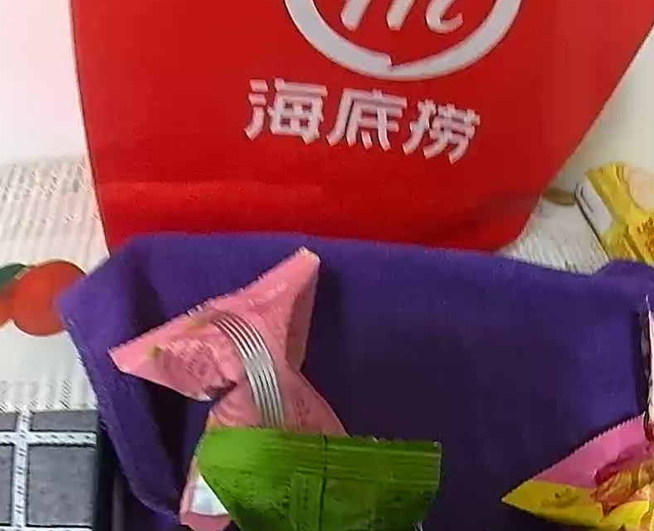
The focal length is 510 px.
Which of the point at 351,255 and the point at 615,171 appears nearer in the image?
the point at 351,255

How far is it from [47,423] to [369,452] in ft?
0.46

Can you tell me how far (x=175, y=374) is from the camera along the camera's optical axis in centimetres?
15.4

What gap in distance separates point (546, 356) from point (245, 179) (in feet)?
0.57

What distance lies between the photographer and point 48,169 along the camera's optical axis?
11.51 inches

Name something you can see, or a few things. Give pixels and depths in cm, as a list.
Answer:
- purple towel [428, 343]: 23.7 cm
- green packet [325, 525]: 11.9 cm
- pink foil packet [255, 343]: 15.3 cm

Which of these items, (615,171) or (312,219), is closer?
(312,219)

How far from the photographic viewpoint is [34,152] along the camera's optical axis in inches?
11.68

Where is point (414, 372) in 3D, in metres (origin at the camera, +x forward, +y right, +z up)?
(0.227, 0.040, -0.048)

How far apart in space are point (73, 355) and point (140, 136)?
0.327ft

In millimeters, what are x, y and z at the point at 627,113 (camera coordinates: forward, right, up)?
(362, 243, 144)

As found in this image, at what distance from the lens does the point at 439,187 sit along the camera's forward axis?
23.8 centimetres

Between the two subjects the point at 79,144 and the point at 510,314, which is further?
the point at 79,144

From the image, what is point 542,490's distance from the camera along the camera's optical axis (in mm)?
178

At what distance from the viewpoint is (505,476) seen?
0.20m

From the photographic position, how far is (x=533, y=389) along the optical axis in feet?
0.77

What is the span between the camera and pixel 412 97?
19.9cm

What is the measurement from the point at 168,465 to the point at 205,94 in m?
0.14
